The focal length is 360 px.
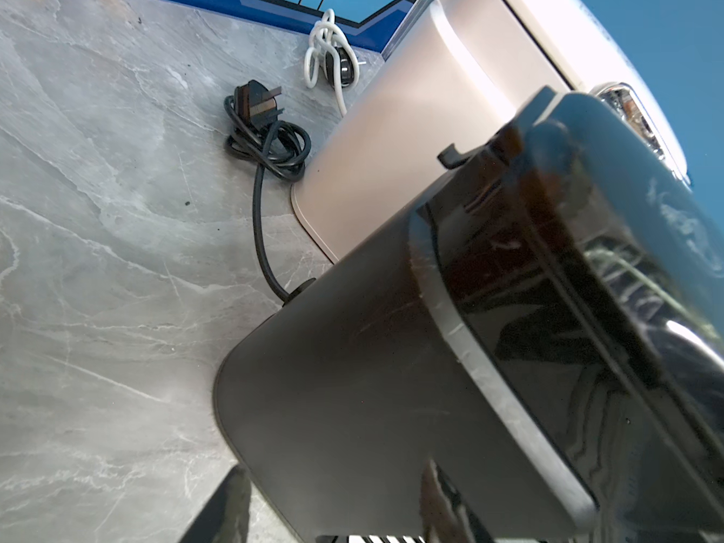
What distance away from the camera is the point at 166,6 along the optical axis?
1.205ft

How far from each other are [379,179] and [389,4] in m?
0.45

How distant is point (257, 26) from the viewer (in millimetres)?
446

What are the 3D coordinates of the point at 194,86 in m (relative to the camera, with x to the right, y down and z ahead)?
(-0.162, -0.167, 0.342)

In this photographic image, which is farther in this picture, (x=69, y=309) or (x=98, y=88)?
(x=98, y=88)

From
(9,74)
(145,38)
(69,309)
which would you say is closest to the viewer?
(69,309)

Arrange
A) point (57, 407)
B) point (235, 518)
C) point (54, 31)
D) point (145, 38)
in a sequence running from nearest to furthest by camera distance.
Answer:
point (235, 518)
point (57, 407)
point (54, 31)
point (145, 38)

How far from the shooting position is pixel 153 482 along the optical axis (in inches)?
7.74

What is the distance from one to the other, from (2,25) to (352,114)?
0.27 m

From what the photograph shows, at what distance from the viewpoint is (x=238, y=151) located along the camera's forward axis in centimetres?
33.0

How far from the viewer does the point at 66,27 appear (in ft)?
0.94

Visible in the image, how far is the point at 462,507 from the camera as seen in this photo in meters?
0.08

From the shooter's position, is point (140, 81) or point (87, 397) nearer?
point (87, 397)

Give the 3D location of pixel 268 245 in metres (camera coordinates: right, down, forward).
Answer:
(-0.083, -0.022, 0.317)

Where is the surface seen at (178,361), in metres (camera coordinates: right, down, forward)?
(-0.121, 0.056, 0.231)

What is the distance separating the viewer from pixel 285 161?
0.34m

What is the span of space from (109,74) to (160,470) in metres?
0.29

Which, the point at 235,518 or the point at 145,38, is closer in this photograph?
the point at 235,518

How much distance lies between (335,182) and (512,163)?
0.22m

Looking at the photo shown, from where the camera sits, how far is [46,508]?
166 millimetres

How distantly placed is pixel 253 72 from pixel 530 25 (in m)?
0.30

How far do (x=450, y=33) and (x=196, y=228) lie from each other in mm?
218

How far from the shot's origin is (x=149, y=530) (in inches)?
7.36
